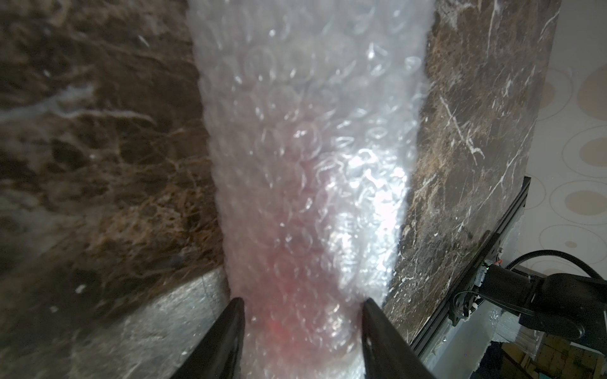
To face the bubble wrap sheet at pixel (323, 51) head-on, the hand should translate 0.3in to the right and 3.7in up.
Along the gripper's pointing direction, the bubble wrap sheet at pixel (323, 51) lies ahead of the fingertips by 0.4in.
